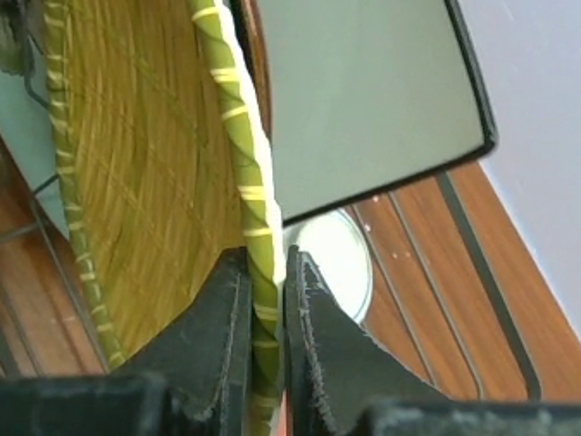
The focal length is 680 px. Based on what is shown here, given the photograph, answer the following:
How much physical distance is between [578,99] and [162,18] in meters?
0.425

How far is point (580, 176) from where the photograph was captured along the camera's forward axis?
546mm

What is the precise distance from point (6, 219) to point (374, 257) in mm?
257

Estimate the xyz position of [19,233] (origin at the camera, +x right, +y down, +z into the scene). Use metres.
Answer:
(-0.136, 0.008, 0.338)

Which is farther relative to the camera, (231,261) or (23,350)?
(23,350)

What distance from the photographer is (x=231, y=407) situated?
2.81 inches

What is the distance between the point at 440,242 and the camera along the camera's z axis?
541mm

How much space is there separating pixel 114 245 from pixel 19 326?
137mm

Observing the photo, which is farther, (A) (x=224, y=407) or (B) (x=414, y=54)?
(B) (x=414, y=54)

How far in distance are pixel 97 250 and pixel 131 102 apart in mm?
60

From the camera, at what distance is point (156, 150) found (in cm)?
19.9

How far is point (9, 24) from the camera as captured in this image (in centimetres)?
31.8

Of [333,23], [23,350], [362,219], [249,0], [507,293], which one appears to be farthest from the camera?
[507,293]

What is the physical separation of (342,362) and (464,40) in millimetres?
154

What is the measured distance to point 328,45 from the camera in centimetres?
25.8

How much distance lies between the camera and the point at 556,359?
0.593 meters

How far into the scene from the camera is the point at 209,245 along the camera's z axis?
0.183 meters

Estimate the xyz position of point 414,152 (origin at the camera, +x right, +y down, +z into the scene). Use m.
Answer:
(0.044, -0.023, 0.241)

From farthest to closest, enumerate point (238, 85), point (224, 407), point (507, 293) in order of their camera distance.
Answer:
point (507, 293) → point (238, 85) → point (224, 407)

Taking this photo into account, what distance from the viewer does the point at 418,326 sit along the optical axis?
1.654 feet

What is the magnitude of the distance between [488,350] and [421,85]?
0.366m

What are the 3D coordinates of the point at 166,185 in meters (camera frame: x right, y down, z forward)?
(-0.036, -0.010, 0.198)

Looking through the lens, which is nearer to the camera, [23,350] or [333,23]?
[333,23]
